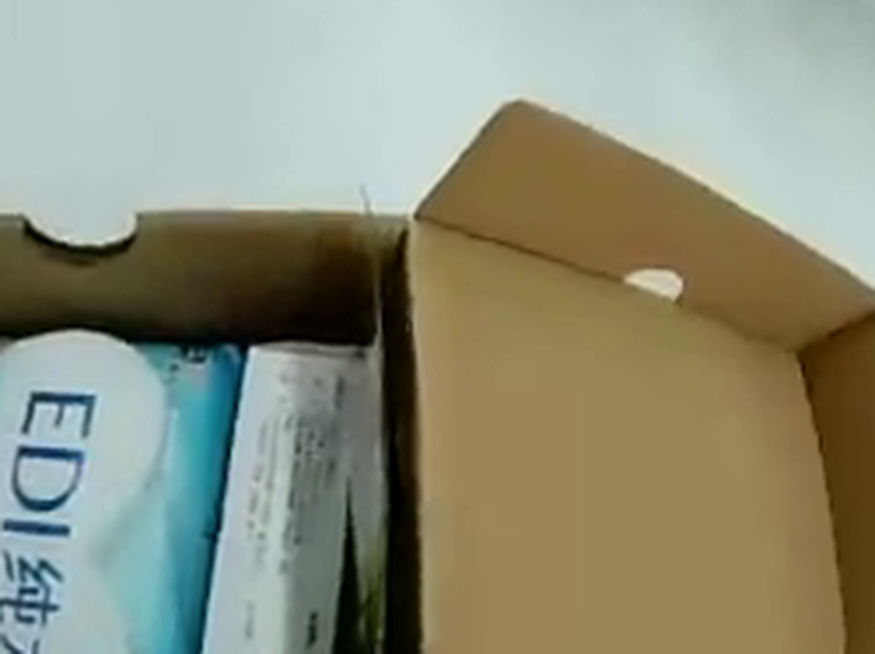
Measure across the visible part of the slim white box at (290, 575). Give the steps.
Physical size ≈ 2.7 cm
Endpoints: (214, 566), (339, 581)
Apparent size = √((339 - 214)² + (581 - 566)²) = 126 px
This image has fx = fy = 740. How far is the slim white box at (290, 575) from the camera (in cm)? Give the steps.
Distance = focal length · physical size / apparent size = 740 · 2.7 / 126 = 15.9 cm
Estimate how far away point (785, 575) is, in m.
0.176
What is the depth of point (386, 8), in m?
0.324
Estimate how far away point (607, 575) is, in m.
0.149
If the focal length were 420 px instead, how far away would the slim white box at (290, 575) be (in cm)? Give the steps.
Distance = focal length · physical size / apparent size = 420 · 2.7 / 126 = 9.0 cm
